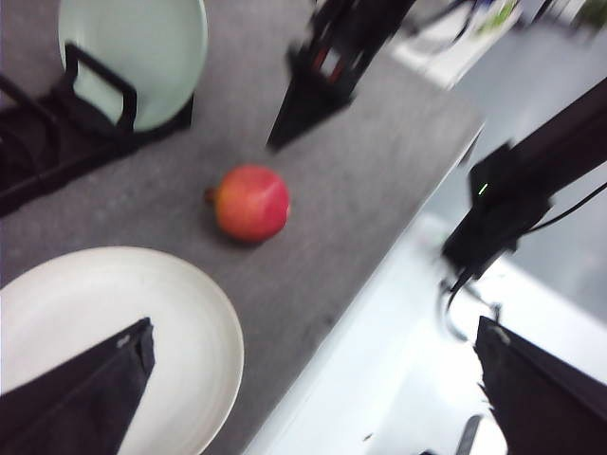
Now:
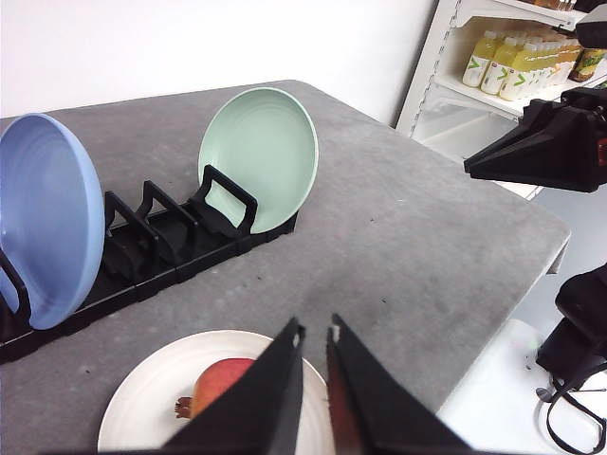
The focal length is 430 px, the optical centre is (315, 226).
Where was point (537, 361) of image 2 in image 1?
[442, 253]
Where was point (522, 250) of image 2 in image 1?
[437, 142]
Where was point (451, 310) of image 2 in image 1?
[363, 208]
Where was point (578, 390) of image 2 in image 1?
[478, 278]
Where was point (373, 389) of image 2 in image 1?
on the gripper
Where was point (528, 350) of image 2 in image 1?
[435, 243]
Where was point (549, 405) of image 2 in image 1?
[450, 295]
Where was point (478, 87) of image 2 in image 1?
out of view
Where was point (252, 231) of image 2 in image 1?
[136, 128]
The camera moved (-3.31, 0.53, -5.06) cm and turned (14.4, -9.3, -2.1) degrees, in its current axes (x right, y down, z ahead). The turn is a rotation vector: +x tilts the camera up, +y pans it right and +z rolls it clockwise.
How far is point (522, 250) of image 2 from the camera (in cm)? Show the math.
In image 1: (437, 142)
Lens distortion: small
With the camera's turn undone = (437, 142) rotated by (-14.4, 9.3, 2.1) degrees = (516, 256)
Parallax in x = 516 - 522 = -6 px, too small to triangulate
Depth ≈ 74.6 cm
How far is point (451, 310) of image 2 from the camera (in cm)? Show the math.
In image 1: (363, 208)
Lens distortion: small
With the camera's turn undone = (363, 208) rotated by (-14.4, 9.3, 2.1) degrees = (437, 322)
Parallax in x = 437 - 451 = -14 px
Pixels from centre = 437 - 315 = 122 px
Depth = (focal length · move right - pixels from centre · move ahead) / parallax = (430 · (-3.31) - 122 · (-5.06)) / (-14) = (-1423.3 - (-617.32)) / (-14) = -805.98 / (-14) = 57.6 cm
